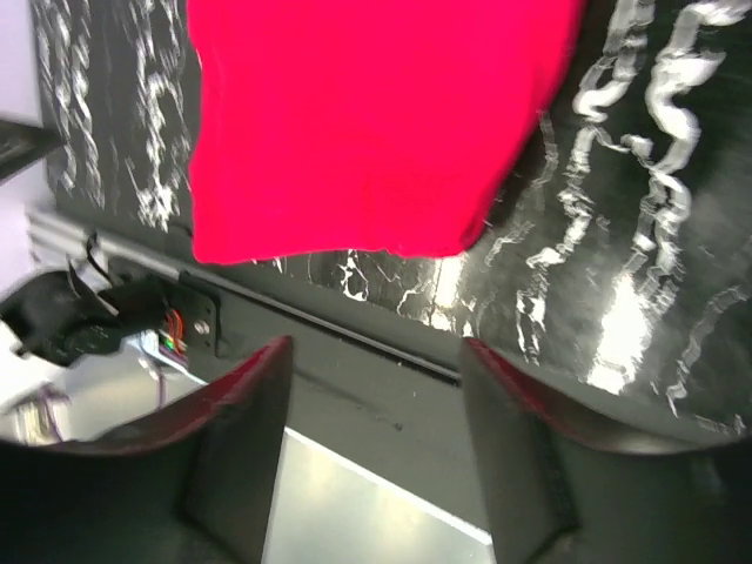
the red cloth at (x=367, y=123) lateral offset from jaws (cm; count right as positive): -0.7
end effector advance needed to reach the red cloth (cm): 23.2
